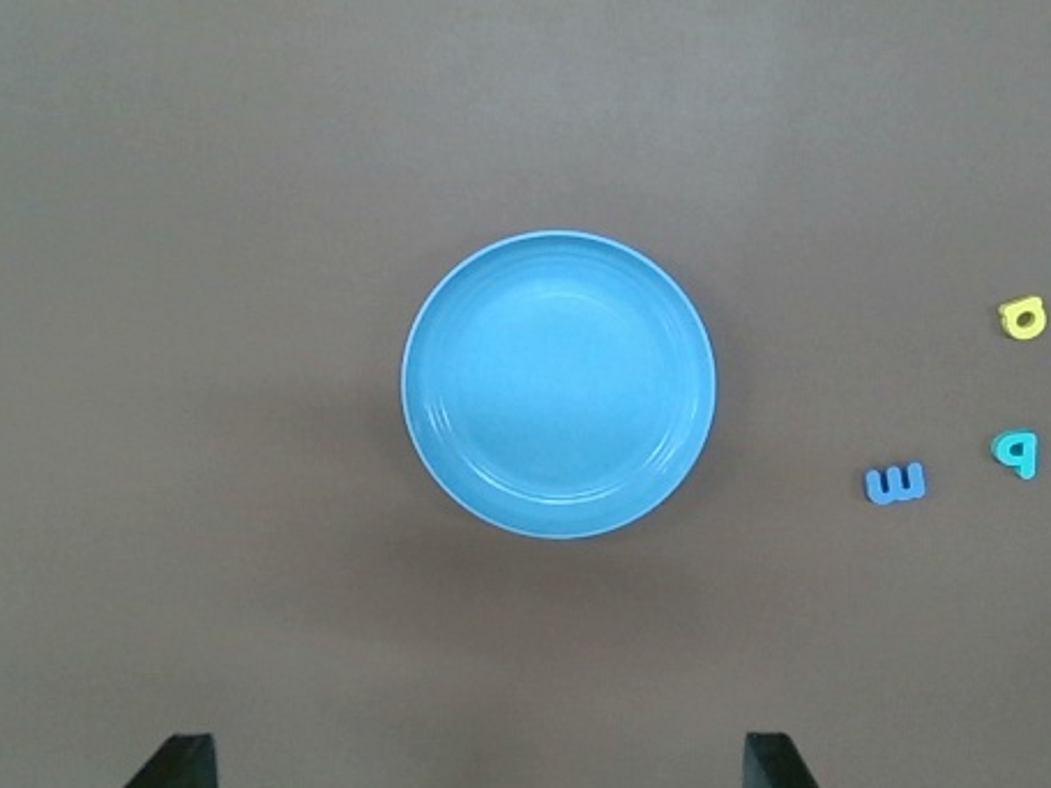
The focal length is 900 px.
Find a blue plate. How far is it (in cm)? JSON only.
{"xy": [561, 372], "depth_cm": 58.1}
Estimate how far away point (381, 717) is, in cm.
65.0
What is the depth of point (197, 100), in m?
0.561
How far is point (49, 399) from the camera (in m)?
0.609
